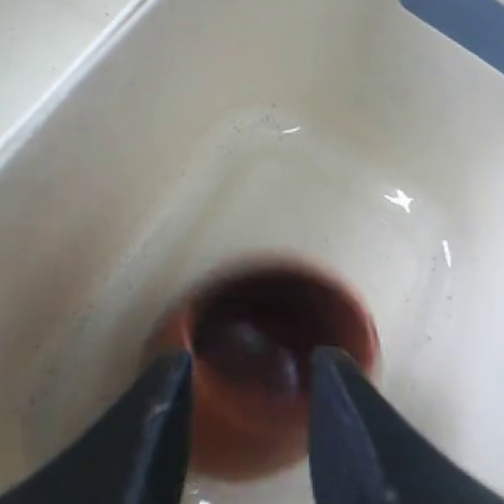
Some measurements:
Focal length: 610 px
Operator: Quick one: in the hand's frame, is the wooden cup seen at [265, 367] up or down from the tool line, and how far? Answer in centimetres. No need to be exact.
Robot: Down: 8 cm
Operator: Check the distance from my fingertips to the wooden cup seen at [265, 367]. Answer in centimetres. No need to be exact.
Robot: Roughly 16 cm
